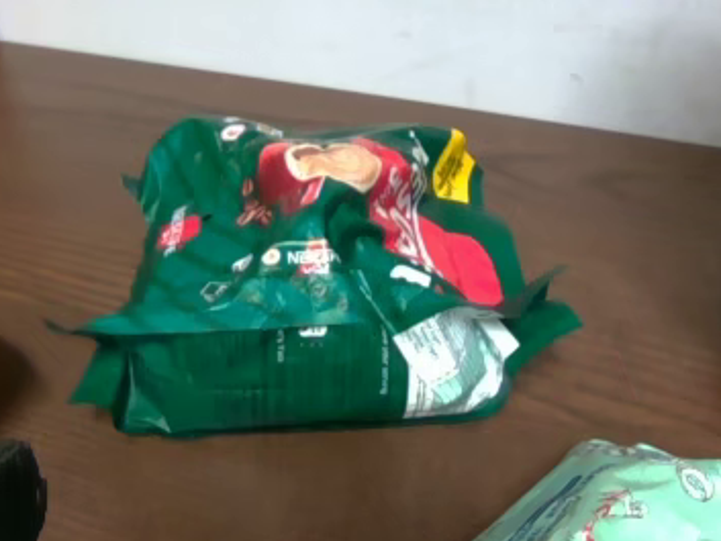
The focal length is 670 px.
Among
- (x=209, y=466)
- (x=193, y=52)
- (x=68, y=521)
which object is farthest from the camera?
(x=193, y=52)

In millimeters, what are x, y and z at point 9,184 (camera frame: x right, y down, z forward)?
(-252, -62, 473)

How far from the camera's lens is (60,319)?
1.191 ft

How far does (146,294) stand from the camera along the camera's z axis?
28.4 cm

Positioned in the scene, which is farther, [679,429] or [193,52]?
[193,52]

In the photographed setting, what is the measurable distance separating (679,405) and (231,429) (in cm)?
22.3

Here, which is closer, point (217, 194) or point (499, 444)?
point (499, 444)

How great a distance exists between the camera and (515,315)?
1.023 feet

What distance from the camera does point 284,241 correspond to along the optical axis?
280mm

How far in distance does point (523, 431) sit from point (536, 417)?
12 mm

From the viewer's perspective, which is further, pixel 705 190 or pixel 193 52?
pixel 193 52

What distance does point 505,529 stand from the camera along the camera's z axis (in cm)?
23.5

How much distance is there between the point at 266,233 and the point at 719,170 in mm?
427

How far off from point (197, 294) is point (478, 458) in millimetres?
146

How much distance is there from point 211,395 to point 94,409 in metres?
0.068

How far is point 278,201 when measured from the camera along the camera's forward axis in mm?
319

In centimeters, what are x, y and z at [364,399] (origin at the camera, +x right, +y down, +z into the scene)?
(0.2, 5.6, 29.1)

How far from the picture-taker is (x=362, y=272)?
29.9 centimetres

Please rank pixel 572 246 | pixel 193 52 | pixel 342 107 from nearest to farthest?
pixel 572 246 < pixel 342 107 < pixel 193 52

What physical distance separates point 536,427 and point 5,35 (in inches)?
27.17

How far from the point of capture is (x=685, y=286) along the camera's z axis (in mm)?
416

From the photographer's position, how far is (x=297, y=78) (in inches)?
25.49

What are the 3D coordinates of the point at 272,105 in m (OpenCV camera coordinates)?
(-0.081, -0.152, 0.605)
